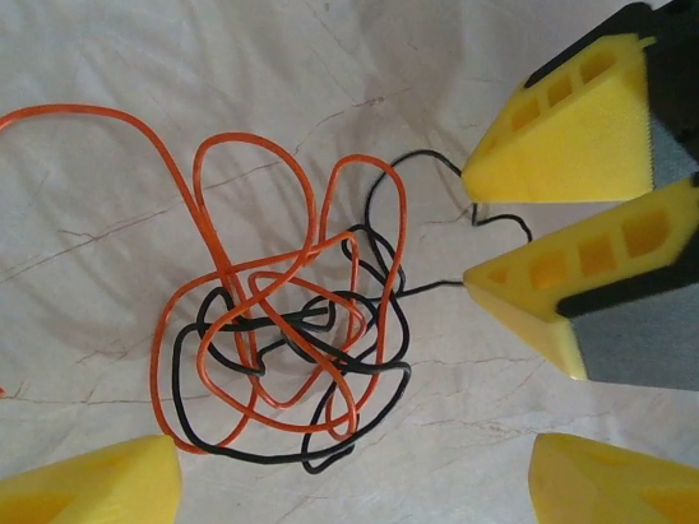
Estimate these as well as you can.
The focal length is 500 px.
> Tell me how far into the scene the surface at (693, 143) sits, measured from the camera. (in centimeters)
roughly 14.4 cm
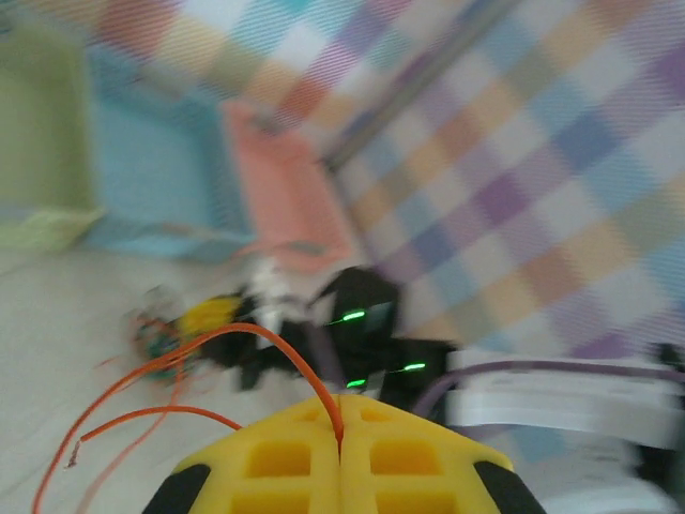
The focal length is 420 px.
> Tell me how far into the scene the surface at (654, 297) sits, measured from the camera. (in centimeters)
roughly 67.3 cm
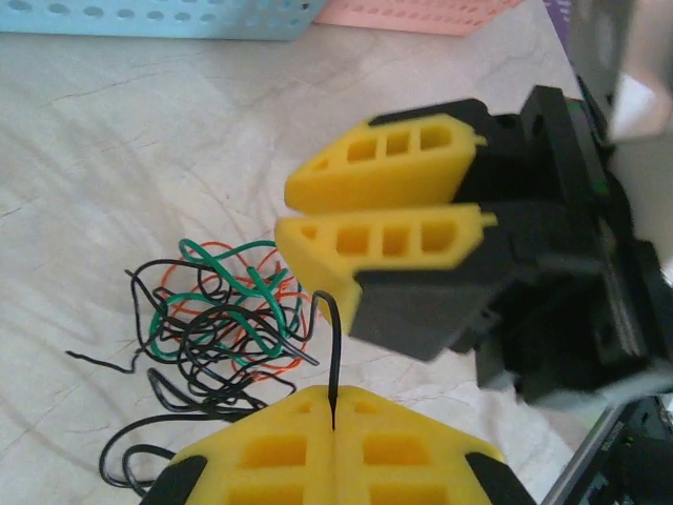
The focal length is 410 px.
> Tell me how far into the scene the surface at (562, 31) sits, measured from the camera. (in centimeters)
roughly 53.5 cm
